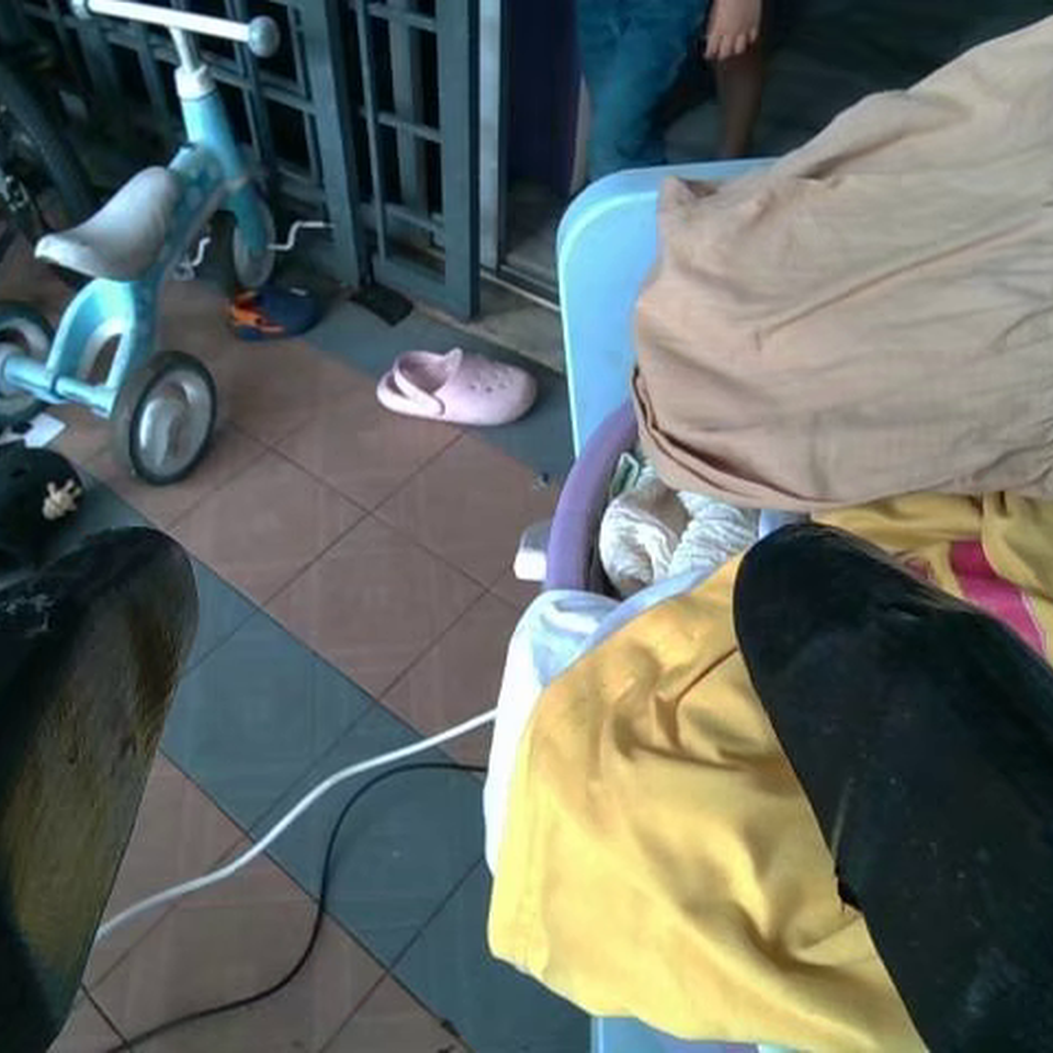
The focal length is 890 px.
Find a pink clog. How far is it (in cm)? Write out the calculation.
Position in the image: (459, 385)
Edge pixels: (384, 375), (536, 398)
Size in pixels = √((536 − 384)² + (398 − 375)²) = 154 px
Real size ≈ 20.4 cm
Depth = focal length × real size ÷ size in pixels = 890 × 20.4 ÷ 154 = 117.9 cm
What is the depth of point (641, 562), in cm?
32.7
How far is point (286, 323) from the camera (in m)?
1.291
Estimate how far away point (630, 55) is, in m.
1.084
